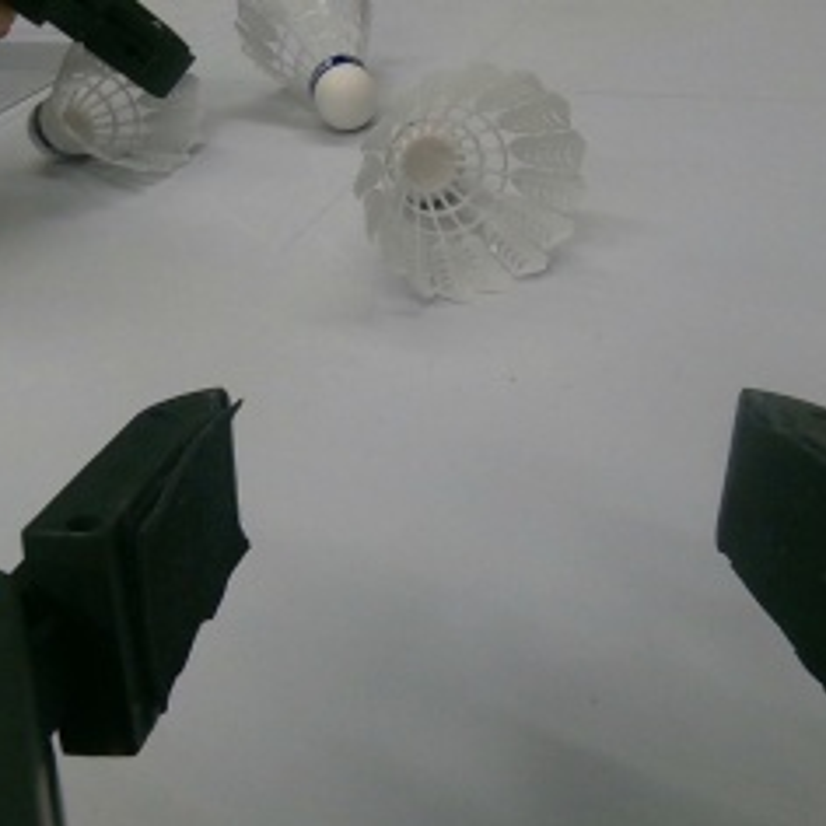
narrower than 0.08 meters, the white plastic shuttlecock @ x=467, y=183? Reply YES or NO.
YES

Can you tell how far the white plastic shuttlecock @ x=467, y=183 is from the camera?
0.22 meters

